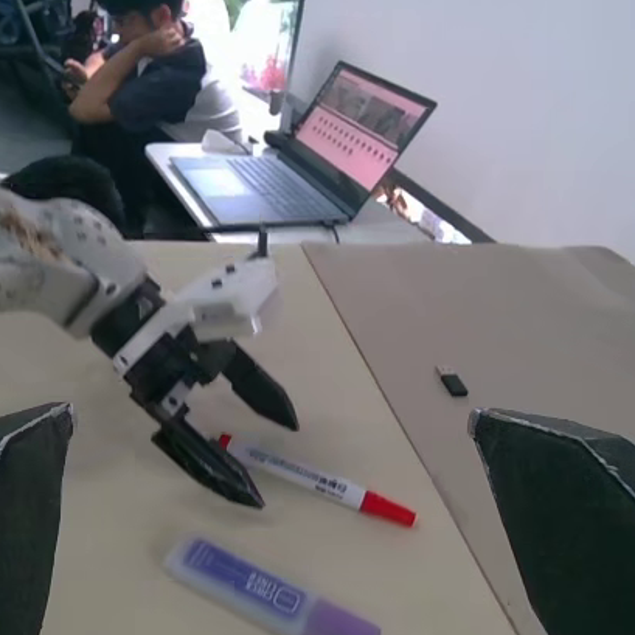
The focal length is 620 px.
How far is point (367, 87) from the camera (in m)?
1.230
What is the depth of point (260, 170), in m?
1.254
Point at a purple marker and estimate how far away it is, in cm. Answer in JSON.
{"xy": [329, 632], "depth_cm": 29.6}
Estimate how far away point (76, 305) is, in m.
0.338
